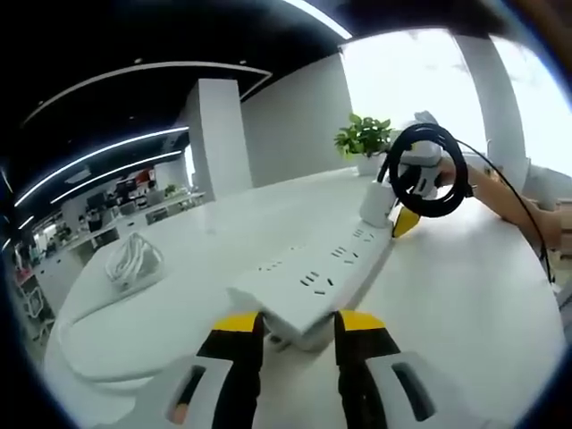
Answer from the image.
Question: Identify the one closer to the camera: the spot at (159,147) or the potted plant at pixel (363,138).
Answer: the potted plant at pixel (363,138)

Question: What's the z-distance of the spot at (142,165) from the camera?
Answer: 3.54 m

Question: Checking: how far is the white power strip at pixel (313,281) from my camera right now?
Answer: 0.13 m

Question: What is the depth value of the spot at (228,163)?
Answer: 2.49 m

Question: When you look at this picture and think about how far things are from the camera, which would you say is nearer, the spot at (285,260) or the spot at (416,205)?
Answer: the spot at (285,260)

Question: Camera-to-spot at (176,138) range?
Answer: 3.70 m

